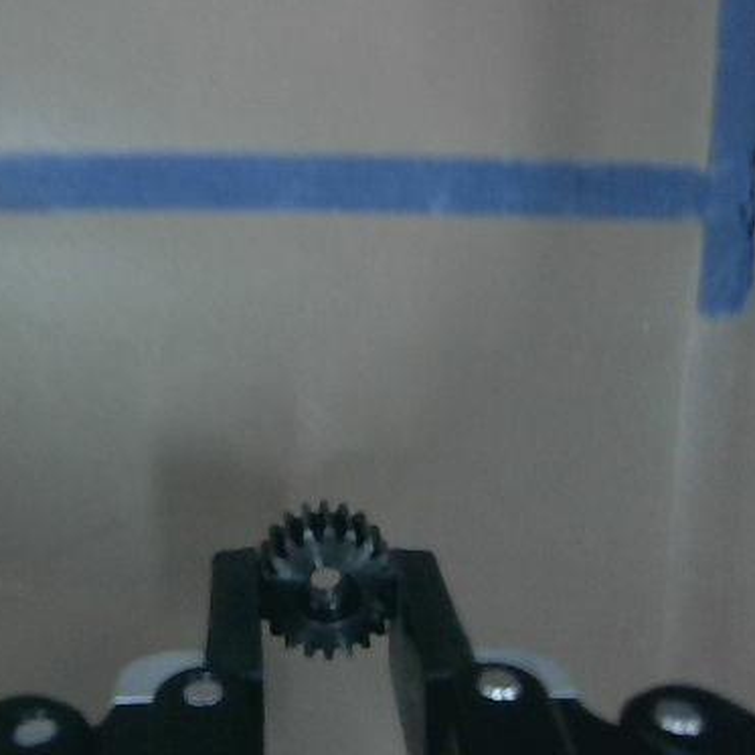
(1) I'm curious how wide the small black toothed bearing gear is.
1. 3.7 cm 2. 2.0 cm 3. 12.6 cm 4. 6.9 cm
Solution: 2.
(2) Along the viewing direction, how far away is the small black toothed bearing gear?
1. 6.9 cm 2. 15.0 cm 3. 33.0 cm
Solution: 2.
